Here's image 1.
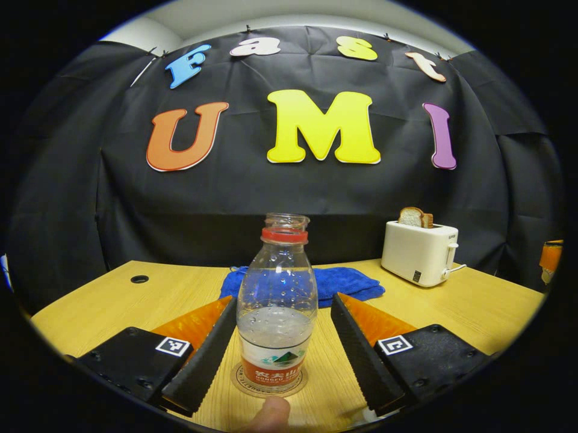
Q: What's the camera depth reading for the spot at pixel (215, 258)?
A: 20.6 inches
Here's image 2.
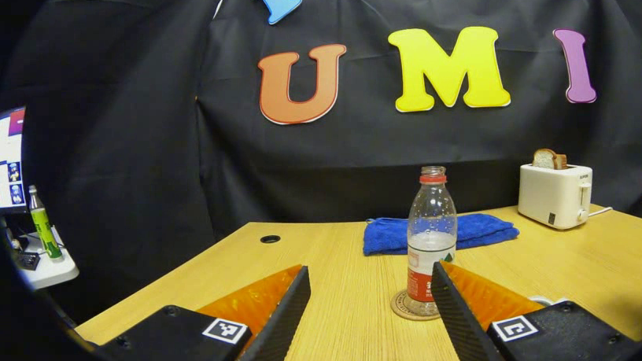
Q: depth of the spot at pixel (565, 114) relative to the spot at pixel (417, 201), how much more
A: 7.2 inches
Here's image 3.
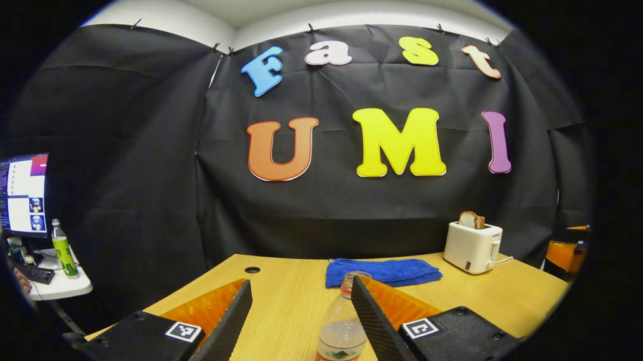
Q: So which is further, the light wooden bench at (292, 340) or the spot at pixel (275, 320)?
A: the spot at pixel (275, 320)
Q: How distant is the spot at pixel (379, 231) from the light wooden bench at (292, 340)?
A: 19.5 inches
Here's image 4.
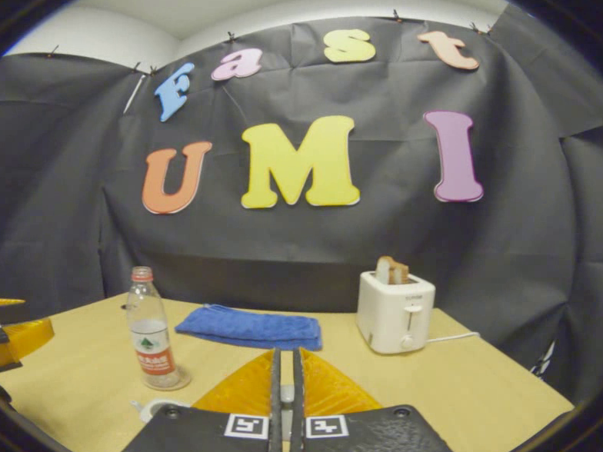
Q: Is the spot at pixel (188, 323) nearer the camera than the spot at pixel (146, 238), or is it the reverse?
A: the spot at pixel (188, 323)
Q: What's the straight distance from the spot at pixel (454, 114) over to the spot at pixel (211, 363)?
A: 36.7 inches
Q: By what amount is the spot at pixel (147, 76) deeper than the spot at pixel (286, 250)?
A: 12.6 inches
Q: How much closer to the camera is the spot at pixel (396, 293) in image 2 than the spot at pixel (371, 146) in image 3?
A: 13.9 inches
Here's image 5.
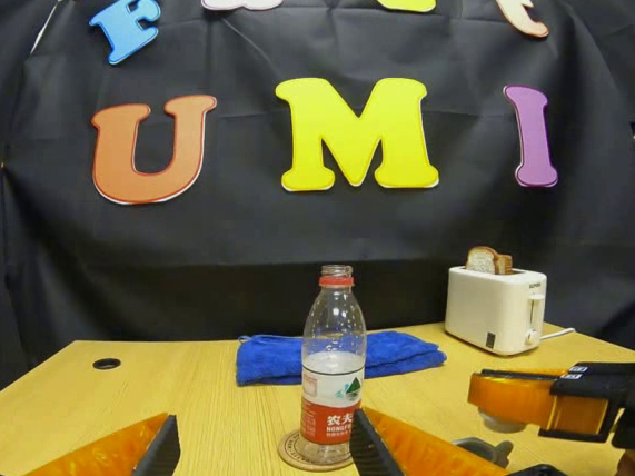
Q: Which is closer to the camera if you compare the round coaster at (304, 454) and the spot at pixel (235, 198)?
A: the round coaster at (304, 454)
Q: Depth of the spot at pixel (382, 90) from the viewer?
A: 28.7 inches
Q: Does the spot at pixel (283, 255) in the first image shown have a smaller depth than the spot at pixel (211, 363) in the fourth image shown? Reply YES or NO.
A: YES
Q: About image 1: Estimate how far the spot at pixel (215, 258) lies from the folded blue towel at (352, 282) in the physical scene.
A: 15.1 inches
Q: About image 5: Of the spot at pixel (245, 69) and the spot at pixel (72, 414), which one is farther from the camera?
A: the spot at pixel (245, 69)
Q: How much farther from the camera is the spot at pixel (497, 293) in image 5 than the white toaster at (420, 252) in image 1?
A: 7.9 inches
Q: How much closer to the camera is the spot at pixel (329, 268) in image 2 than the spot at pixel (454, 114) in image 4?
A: 4.2 inches
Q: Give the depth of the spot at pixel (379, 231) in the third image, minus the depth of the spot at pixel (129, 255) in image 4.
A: -5.8 inches
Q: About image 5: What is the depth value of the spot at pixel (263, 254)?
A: 26.8 inches
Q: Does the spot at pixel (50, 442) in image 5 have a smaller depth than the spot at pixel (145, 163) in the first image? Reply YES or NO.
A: YES
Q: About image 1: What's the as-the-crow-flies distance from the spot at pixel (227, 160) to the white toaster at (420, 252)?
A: 21.8 inches
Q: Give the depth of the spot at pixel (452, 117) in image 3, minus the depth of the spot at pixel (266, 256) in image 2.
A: 5.1 inches
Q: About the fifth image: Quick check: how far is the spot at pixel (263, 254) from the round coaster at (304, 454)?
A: 17.7 inches
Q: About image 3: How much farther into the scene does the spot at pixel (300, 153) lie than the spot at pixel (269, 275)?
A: 7.5 inches
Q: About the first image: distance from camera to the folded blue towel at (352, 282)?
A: 14.0 inches
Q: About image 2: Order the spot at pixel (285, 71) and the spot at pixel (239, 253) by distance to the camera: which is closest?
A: the spot at pixel (239, 253)
